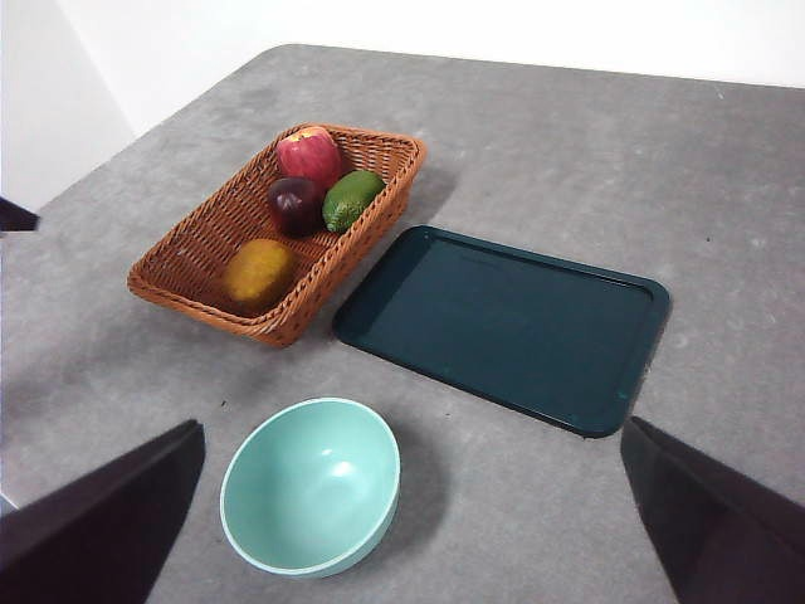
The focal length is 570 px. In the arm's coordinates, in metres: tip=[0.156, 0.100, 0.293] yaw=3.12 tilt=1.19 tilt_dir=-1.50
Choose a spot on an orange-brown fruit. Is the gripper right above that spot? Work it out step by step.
Orange-brown fruit: pixel (258, 274)
Spot straight below the gripper: below the image
Offset right in the image ≈ -0.190 m
Offset up in the image ≈ 0.325 m
Image right, in the arm's axes = (cos(yaw), sin(yaw)) = (cos(3.12), sin(3.12)) = (-1.000, 0.022)
Image up, in the arm's axes = (-sin(yaw), cos(yaw)) = (-0.022, -1.000)
Move = offset right · image right + offset up · image up = -0.190 · (-1.000, 0.022) + 0.325 · (-0.022, -1.000) = (0.183, -0.329) m
Goal = tip + move = (0.156, 0.100) + (0.183, -0.329) = (0.339, -0.229) m
Length of the move = √(0.183² + (-0.329)²) = 0.376 m
Lined up (within 0.02 m)? 0.376 ≥ 0.02, so no
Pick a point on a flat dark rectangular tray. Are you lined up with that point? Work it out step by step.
Flat dark rectangular tray: pixel (503, 327)
Spot straight below the gripper: below the image
Offset right in the image ≈ 0.023 m
Offset up in the image ≈ 0.270 m
Image right, in the arm's axes = (cos(yaw), sin(yaw)) = (cos(3.12), sin(3.12)) = (-1.000, 0.022)
Image up, in the arm's axes = (-sin(yaw), cos(yaw)) = (-0.022, -1.000)
Move = offset right · image right + offset up · image up = 0.023 · (-1.000, 0.022) + 0.270 · (-0.022, -1.000) = (-0.029, -0.269) m
Goal = tip + move = (0.156, 0.100) + (-0.029, -0.269) = (0.127, -0.169) m
Length of the move = √((-0.029)² + (-0.269)²) = 0.271 m
Lined up (within 0.02 m)? 0.271 ≥ 0.02, so no
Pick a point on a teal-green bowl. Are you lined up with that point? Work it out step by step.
Teal-green bowl: pixel (311, 487)
Spot straight below the gripper: below the image
Offset right in the image ≈ -0.132 m
Offset up in the image ≈ 0.138 m
Image right, in the arm's axes = (cos(yaw), sin(yaw)) = (cos(3.12), sin(3.12)) = (-1.000, 0.022)
Image up, in the arm's axes = (-sin(yaw), cos(yaw)) = (-0.022, -1.000)
Move = offset right · image right + offset up · image up = -0.132 · (-1.000, 0.022) + 0.138 · (-0.022, -1.000) = (0.129, -0.141) m
Goal = tip + move = (0.156, 0.100) + (0.129, -0.141) = (0.285, -0.041) m
Length of the move = √(0.129² + (-0.141)²) = 0.191 m
Lined up (within 0.02 m)? 0.191 ≥ 0.02, so no
